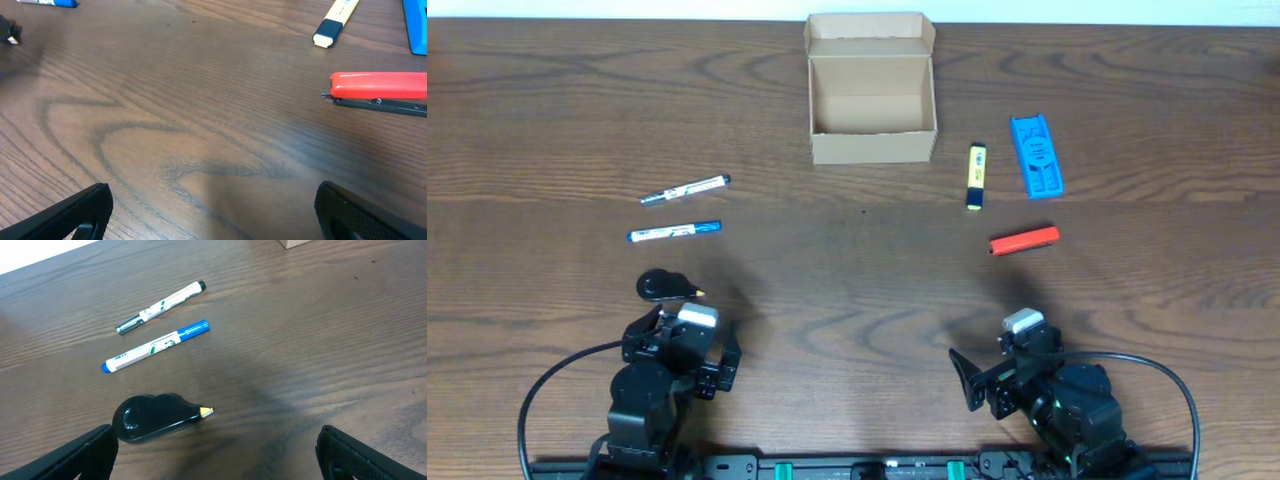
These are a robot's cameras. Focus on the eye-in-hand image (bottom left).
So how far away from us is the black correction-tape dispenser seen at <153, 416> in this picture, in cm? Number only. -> 20.2
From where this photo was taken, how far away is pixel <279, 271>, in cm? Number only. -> 30.2
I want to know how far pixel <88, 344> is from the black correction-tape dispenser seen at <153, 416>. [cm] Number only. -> 17.9
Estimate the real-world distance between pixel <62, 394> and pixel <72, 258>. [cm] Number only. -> 38.3
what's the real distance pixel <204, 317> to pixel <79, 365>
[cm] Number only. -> 17.9
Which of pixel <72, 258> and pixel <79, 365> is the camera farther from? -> pixel <72, 258>
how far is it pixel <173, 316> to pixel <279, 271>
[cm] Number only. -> 16.1
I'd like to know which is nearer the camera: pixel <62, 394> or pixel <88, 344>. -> pixel <62, 394>
